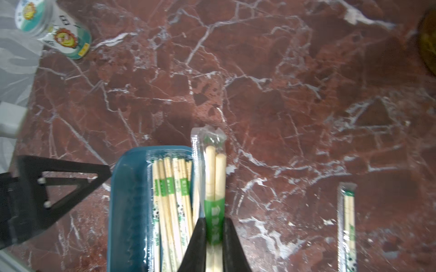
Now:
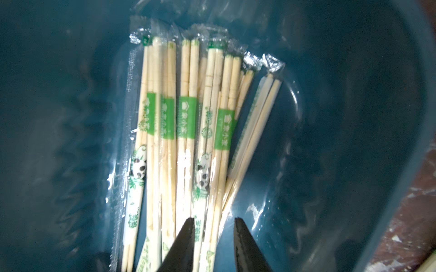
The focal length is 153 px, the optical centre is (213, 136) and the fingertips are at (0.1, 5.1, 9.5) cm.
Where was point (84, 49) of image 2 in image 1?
[132, 171]
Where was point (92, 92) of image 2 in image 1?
[136, 185]
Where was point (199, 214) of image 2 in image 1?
[183, 229]
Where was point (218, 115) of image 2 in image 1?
[180, 181]
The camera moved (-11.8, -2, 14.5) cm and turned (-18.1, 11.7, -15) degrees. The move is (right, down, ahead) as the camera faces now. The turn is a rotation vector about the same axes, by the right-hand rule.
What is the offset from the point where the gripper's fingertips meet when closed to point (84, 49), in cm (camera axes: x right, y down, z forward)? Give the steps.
Match in image 1: (132, 171)
Lens distortion: small, but non-square pixels can throw off triangulation
Depth ≈ 9.2 cm
Right of the camera ≈ -7.8 cm
Down from the camera ≈ -4.9 cm
From the fingertips = (right, down, depth) − fingertips = (-7.8, -4.9, 9.2) − (0.1, 5.1, 9.5) = (-7.9, -10.0, -0.3) cm
Would the fingertips close on that exact spot? no
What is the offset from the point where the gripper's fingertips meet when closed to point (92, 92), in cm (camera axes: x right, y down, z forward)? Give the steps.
Match in image 1: (136, 185)
Lens distortion: small, but non-square pixels can throw off triangulation
Depth ≈ 10.4 cm
Right of the camera ≈ -8.2 cm
Down from the camera ≈ -2.8 cm
From the fingertips = (right, down, depth) − fingertips = (-8.2, -2.8, 10.4) − (0.1, 5.1, 9.5) = (-8.3, -7.9, 0.9) cm
Would the fingertips close on that exact spot? no
